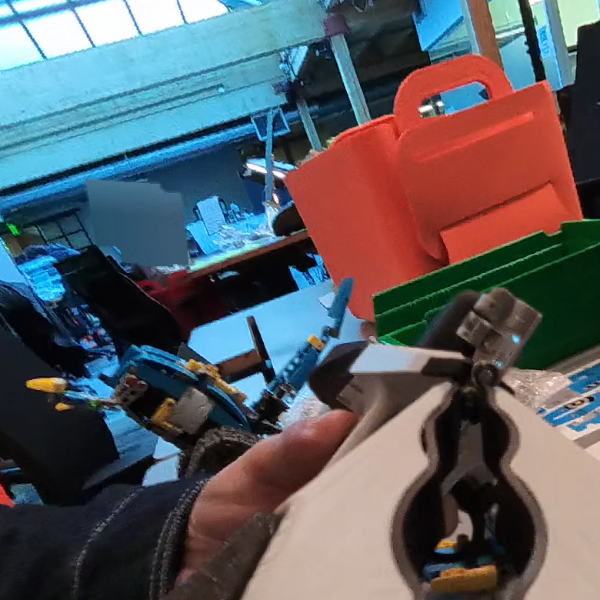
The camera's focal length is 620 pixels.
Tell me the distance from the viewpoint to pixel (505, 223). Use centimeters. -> around 81.9 cm
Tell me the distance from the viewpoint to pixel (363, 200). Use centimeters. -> around 84.8 cm
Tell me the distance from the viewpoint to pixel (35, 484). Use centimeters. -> around 121.5 cm
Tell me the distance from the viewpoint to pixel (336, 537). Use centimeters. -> around 8.7 cm
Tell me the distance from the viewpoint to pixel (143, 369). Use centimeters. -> around 54.6 cm
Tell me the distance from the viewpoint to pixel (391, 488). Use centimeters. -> around 9.5 cm
